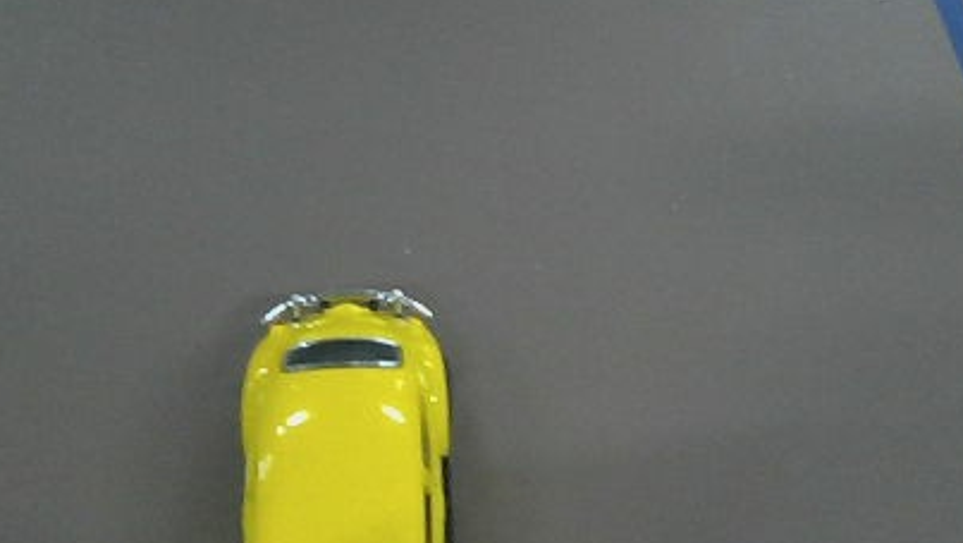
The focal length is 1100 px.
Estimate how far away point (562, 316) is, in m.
0.289
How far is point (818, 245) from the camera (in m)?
0.308
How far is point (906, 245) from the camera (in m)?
0.310
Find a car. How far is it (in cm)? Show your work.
Location: (347, 383)
Endpoints: (244, 491), (448, 491)
Size in pixels = 448 - 244 = 204 px
Real size ≈ 4.4 cm
Depth = focal length × real size / size in pixels = 1100 × 4.4 / 204 = 23.7 cm
